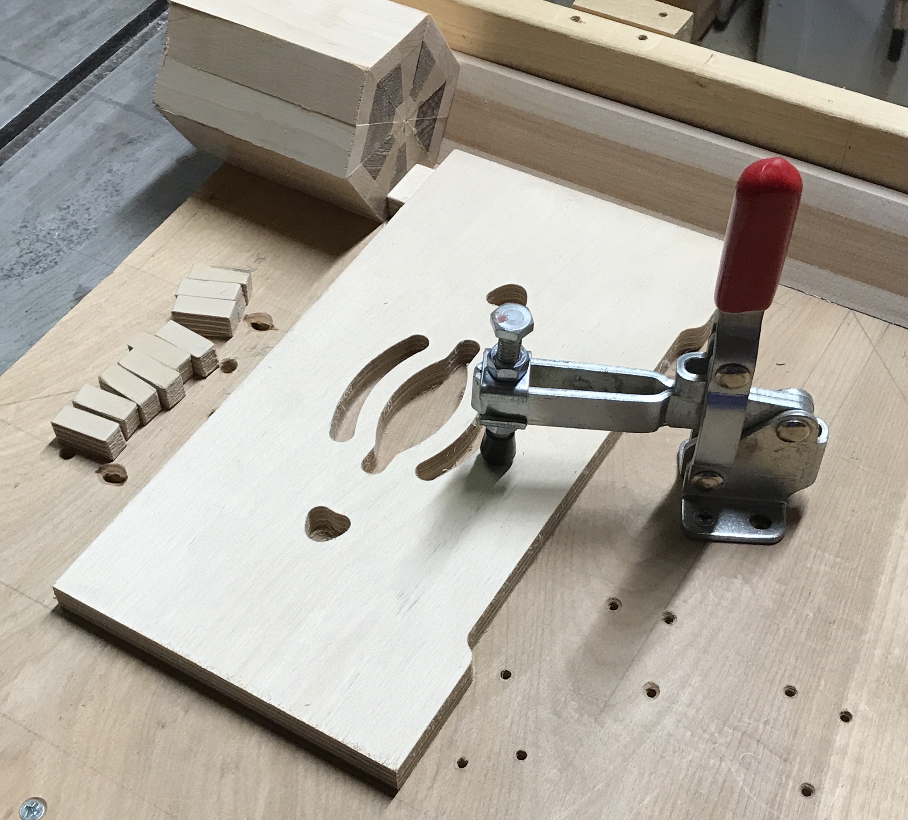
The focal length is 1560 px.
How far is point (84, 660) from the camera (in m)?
0.576
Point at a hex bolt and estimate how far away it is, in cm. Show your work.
Position in the image: (510, 332)
Endpoints: (504, 366), (515, 304)
Apparent size = √((515 - 504)² + (366 - 304)²) = 63 px
True size ≈ 2.3 cm
Distance = focal length × true size / apparent size = 1560 × 2.3 / 63 = 57.0 cm
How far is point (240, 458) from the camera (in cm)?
61.2
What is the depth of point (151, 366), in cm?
65.7
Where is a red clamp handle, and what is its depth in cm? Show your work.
Position in the image: (757, 234)
Endpoints: (737, 312), (779, 156)
Apparent size = √((779 - 737)² + (312 - 156)²) = 162 px
True size ≈ 5.3 cm
Distance = focal length × true size / apparent size = 1560 × 5.3 / 162 = 51.0 cm
